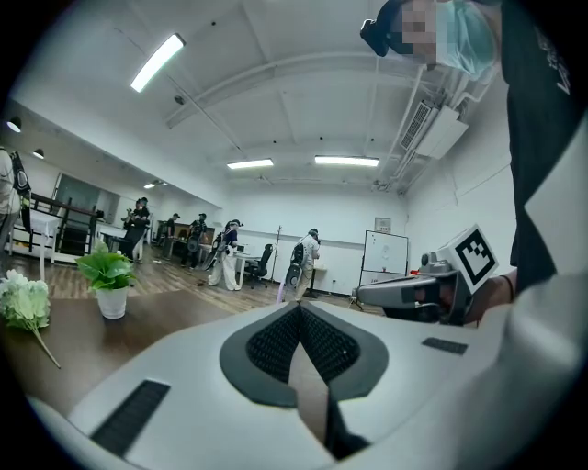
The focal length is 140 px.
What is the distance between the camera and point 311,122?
2247 mm

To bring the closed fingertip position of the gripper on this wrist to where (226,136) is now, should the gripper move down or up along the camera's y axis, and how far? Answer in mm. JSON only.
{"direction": "up", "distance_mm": 1997}

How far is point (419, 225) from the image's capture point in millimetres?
2623

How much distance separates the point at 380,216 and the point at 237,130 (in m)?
4.20

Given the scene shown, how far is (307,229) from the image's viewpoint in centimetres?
381.9

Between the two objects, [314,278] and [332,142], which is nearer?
[332,142]

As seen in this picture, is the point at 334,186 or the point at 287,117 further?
the point at 334,186

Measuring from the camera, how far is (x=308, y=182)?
154.00 inches

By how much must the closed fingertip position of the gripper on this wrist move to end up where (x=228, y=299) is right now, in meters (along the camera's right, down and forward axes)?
(-1.210, 1.135, 2.097)

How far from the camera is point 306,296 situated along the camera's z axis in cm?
303.7

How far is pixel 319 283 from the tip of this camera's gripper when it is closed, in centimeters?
372.5

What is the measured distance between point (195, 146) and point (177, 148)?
1.731 ft

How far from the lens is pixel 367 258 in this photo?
9.492 ft

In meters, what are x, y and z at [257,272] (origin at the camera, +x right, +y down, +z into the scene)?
(-0.917, 0.940, 3.236)

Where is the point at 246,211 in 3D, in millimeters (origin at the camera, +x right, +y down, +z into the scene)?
(-1573, -711, 4303)

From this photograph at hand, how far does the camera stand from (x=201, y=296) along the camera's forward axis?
200.7 centimetres

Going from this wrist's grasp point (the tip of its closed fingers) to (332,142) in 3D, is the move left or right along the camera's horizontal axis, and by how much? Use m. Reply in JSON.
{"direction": "right", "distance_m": 0.790}

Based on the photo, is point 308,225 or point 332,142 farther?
point 308,225

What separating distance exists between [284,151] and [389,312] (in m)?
3.46

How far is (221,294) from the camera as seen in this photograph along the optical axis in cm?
236.3

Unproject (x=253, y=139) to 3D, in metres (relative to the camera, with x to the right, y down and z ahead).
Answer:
(-1.015, -2.249, 2.882)

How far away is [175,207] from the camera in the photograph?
471.3cm

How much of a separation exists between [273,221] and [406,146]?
360.6 centimetres

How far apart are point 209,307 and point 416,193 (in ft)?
13.98

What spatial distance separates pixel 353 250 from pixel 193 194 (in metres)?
4.71
